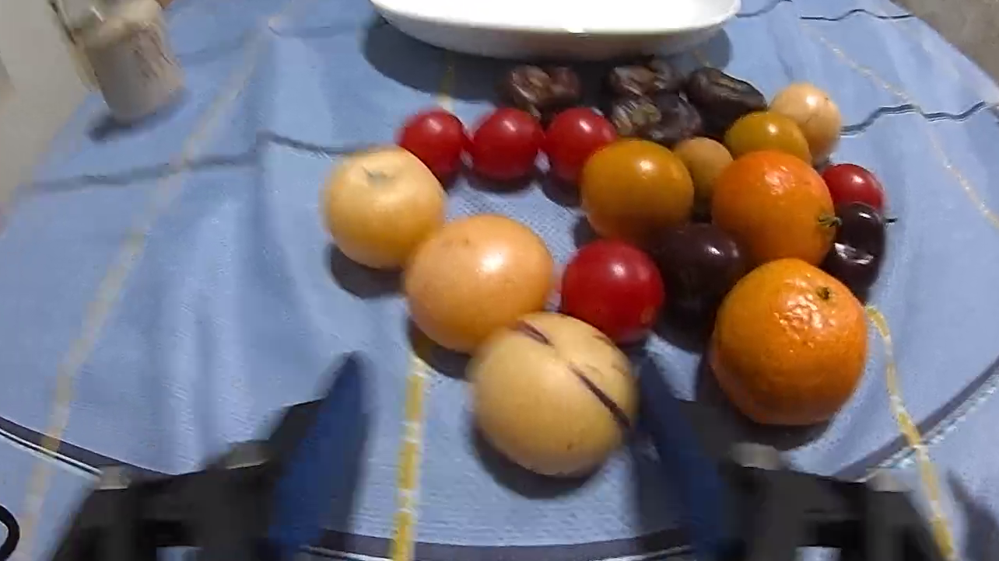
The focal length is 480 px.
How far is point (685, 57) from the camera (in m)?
0.27
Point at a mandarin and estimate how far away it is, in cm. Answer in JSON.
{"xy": [787, 352], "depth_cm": 9.8}
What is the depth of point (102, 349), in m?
0.14
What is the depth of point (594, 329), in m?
0.12
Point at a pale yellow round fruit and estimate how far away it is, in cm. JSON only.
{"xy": [554, 387], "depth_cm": 10.1}
